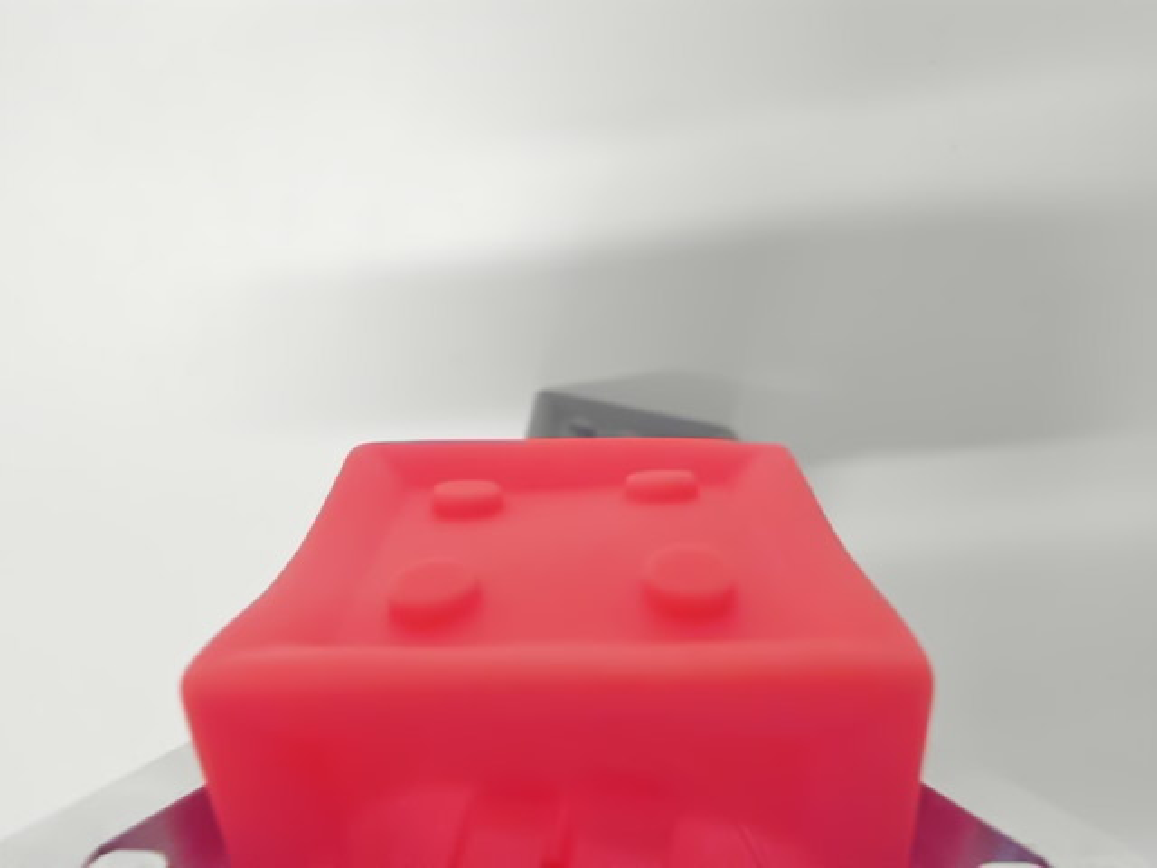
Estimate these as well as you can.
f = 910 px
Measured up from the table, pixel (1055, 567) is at 0 millimetres.
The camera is 237 millimetres above the table.
